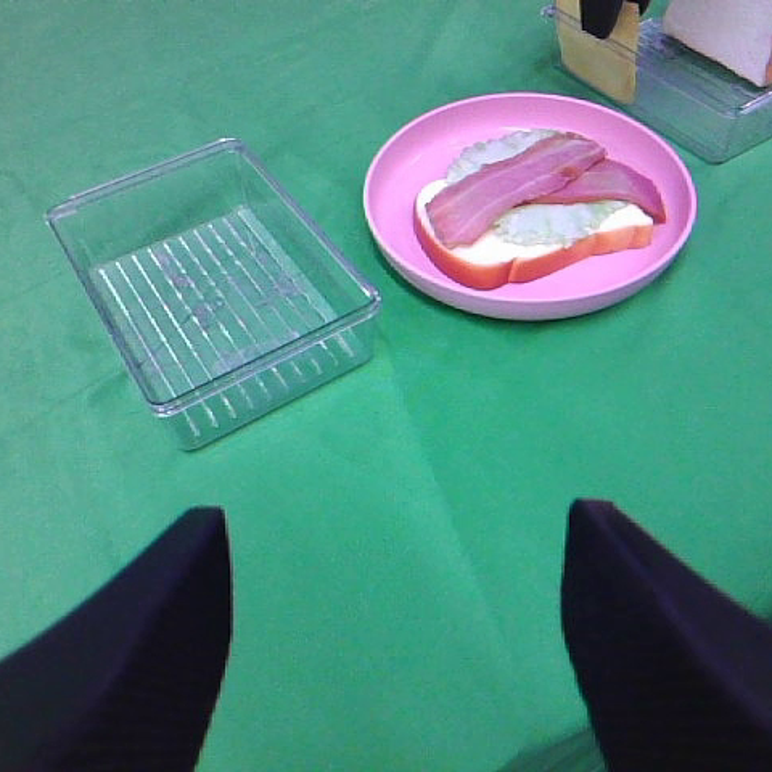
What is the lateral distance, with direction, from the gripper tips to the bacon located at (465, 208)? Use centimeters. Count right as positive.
5.2

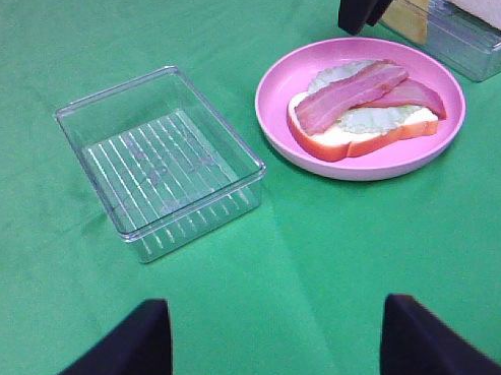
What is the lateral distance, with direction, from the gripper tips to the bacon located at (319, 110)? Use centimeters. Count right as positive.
5.2

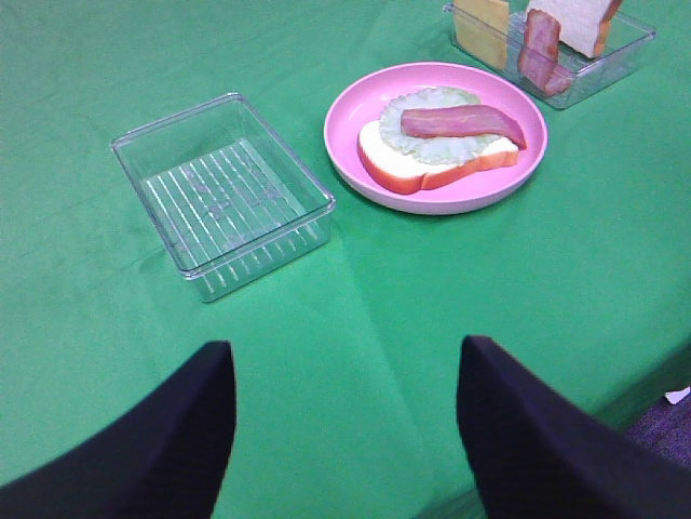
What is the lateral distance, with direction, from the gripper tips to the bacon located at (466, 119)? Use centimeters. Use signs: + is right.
12.6

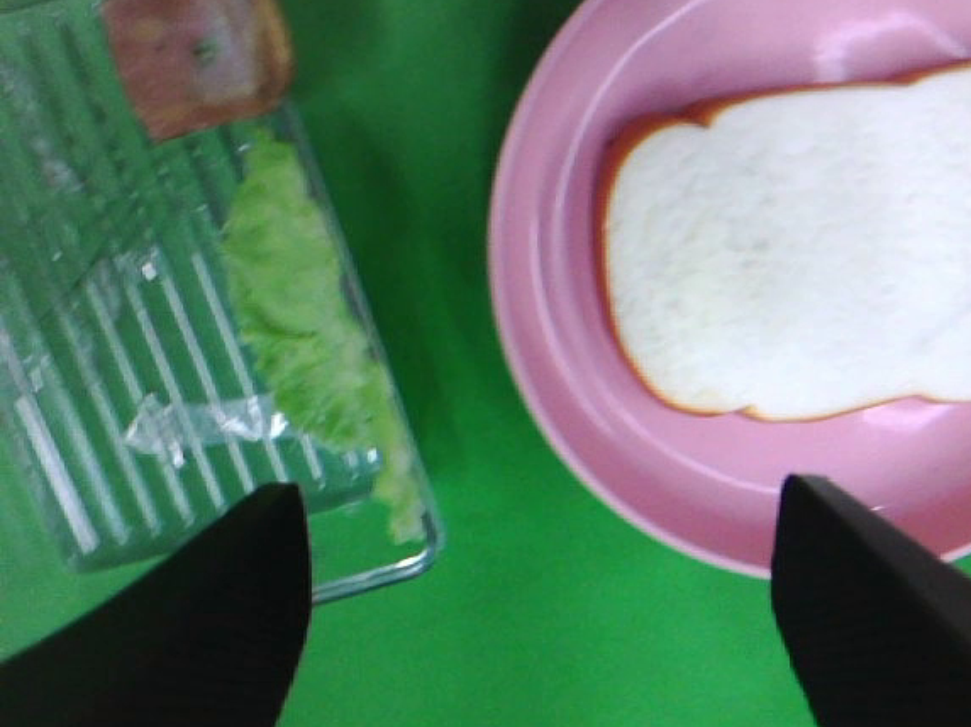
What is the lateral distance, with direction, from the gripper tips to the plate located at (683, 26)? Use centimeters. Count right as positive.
4.5

